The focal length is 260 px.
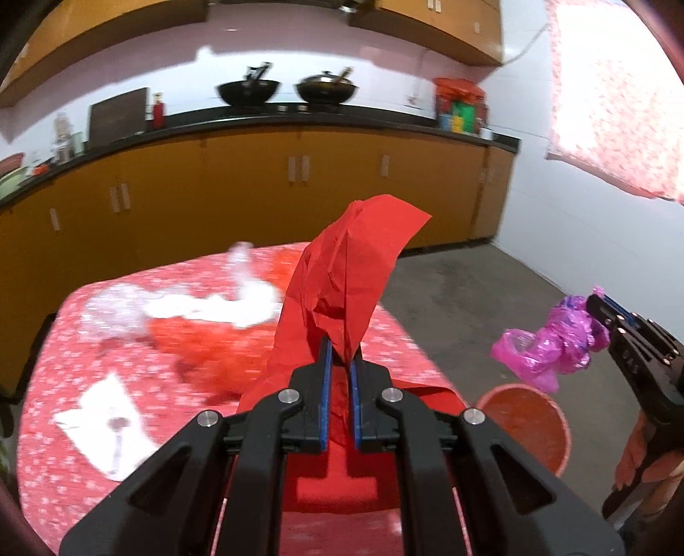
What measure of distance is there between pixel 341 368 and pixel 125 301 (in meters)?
0.305

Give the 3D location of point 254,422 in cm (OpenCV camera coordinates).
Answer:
(-2.4, 4.0, 6.2)

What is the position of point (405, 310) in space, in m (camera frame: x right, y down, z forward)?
(0.287, 0.145, 1.143)

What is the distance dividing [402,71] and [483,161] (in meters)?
0.862

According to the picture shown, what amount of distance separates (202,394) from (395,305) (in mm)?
1024

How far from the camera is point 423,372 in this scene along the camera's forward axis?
0.859 feet

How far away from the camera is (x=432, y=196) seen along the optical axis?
1356 millimetres

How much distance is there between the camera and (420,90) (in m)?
1.521

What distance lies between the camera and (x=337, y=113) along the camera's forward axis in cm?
117.2

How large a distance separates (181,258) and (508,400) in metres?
1.263

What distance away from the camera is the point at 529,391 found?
0.462 m

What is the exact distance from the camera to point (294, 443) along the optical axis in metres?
0.062

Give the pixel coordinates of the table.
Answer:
(56,372)

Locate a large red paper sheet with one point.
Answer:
[354, 265]

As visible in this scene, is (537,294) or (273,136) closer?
(273,136)

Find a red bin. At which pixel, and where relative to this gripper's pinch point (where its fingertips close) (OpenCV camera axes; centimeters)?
[528,423], offset (47.2, 33.2, 33.2)

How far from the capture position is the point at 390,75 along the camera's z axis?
4.573 ft

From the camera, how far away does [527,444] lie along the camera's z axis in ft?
1.440

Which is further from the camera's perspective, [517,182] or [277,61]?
[517,182]

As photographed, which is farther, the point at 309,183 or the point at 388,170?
the point at 388,170
